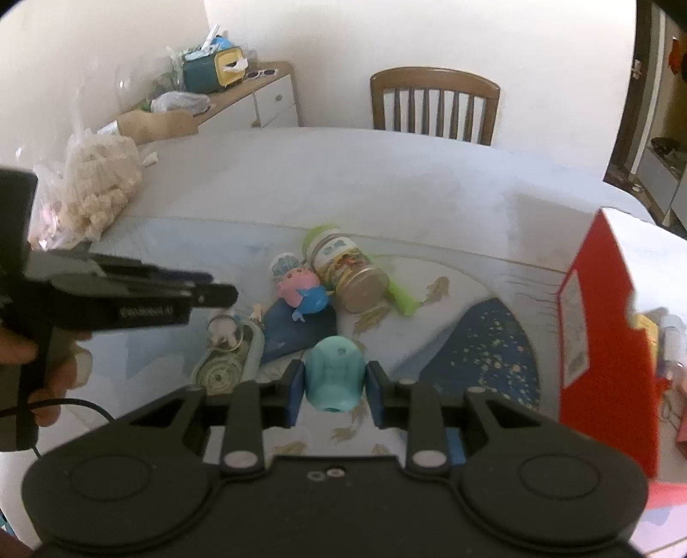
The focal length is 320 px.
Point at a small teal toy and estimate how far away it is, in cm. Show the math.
Pixel: (335, 365)
Opposite edges: (335, 336), (335, 411)
Size in the image = 411 - 336 = 75 px
True size ≈ 3.3 cm
Depth = focal length * true size / size in the image = 320 * 3.3 / 75 = 14.1 cm
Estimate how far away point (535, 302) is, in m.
0.263
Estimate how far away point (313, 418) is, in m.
0.218
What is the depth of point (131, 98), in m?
0.660
